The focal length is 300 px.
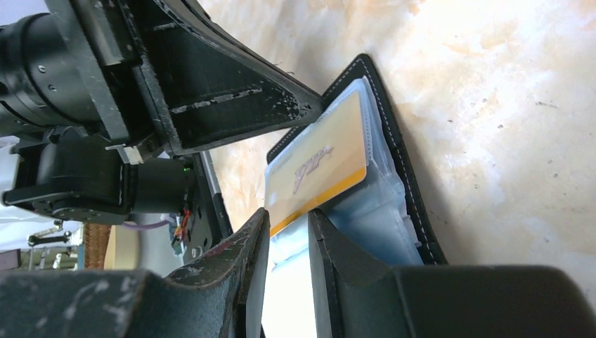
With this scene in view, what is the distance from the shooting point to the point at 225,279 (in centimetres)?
6.5

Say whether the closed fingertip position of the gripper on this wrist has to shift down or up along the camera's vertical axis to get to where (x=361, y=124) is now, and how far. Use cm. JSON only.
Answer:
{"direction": "up", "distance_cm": 4.1}

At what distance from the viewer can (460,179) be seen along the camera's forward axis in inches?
4.47

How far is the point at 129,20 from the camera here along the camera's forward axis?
0.132 m

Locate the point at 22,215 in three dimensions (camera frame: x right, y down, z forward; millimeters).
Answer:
(-241, 39, 262)

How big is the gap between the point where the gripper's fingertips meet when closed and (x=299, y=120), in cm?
5.2

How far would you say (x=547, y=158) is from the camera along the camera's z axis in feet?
0.304

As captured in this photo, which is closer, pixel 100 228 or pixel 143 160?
pixel 143 160

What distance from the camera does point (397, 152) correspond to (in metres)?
0.130

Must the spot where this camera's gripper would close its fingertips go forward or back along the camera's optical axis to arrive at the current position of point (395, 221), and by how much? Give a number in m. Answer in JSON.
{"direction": "back", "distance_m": 0.033}

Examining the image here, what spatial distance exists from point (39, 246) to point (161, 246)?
275.9 centimetres

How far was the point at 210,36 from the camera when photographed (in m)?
0.143

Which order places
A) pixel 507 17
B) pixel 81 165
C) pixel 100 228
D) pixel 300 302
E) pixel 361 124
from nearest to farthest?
1. pixel 507 17
2. pixel 361 124
3. pixel 300 302
4. pixel 81 165
5. pixel 100 228

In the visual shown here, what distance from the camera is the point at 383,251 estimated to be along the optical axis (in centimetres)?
11.8

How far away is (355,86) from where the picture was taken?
0.499ft

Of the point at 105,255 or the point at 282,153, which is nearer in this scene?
the point at 282,153

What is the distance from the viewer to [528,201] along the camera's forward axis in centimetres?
9.6

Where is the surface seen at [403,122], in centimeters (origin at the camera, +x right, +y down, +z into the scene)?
(4.7, -2.2, 13.6)

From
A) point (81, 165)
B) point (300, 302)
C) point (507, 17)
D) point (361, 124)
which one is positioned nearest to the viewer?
point (507, 17)

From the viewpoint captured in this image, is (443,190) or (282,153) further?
(282,153)

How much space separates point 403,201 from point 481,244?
0.030m

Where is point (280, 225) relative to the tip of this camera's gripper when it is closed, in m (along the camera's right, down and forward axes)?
(-0.005, 0.008, 0.012)

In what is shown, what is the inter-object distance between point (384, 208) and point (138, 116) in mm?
124

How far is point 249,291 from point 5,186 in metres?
0.291

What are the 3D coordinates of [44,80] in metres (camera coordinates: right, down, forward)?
(-0.123, -0.044, 0.146)

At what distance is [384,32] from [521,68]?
67mm

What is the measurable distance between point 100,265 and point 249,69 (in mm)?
728
